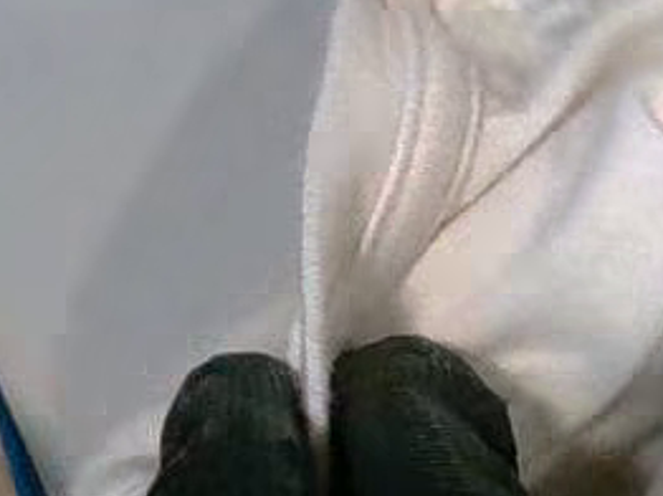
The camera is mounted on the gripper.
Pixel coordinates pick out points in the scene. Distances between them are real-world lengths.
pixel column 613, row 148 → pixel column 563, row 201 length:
0.3in.
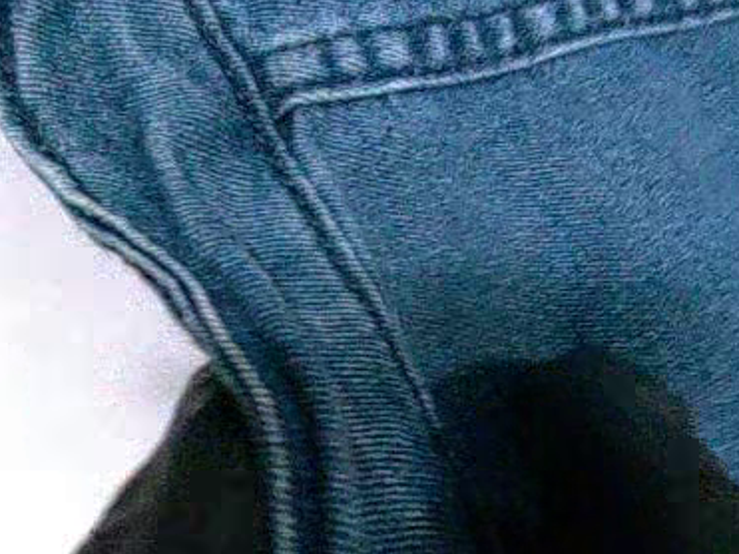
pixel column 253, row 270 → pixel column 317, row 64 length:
1.1in.
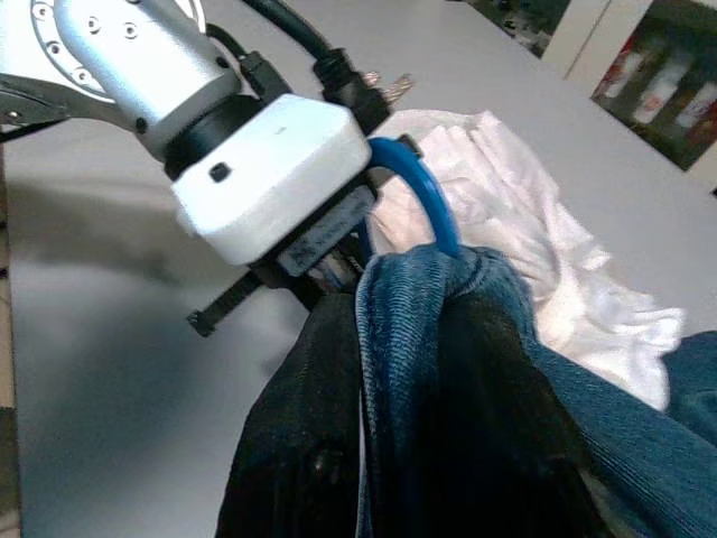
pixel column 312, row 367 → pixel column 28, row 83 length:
6.9in.
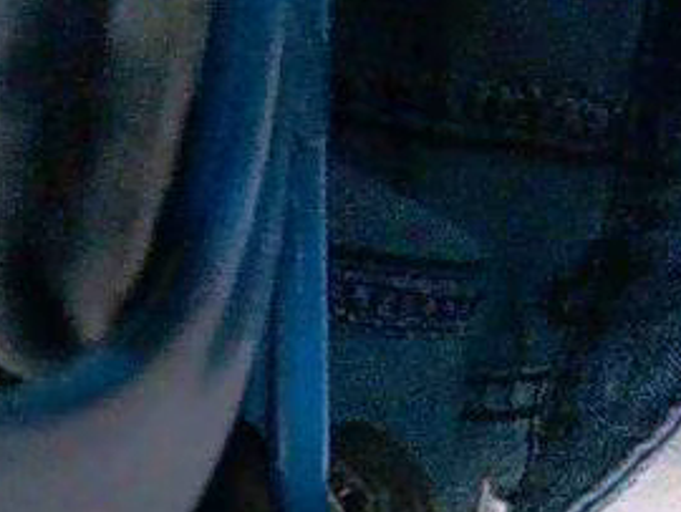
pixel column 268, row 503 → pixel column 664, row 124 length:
4.7in.
